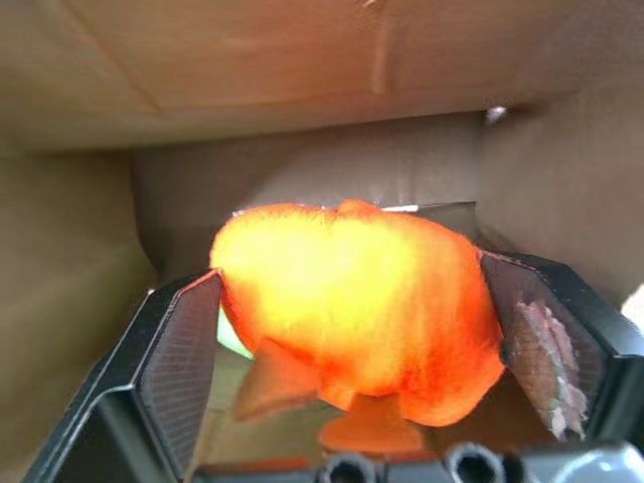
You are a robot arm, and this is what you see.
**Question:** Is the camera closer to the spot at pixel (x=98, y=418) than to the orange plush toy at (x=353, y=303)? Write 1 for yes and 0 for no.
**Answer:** 1

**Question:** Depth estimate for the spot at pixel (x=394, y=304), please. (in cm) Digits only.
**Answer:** 8.9

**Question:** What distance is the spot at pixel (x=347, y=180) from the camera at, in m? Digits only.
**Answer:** 0.211

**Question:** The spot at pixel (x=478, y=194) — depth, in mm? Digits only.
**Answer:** 204

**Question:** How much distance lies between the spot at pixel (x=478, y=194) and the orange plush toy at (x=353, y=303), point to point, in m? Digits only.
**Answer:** 0.142

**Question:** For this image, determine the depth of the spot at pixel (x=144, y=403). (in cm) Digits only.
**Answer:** 6.3

